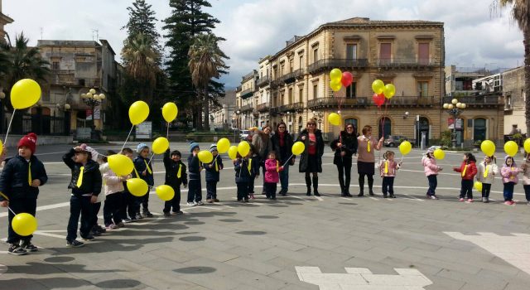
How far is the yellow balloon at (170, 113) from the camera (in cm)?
707.0
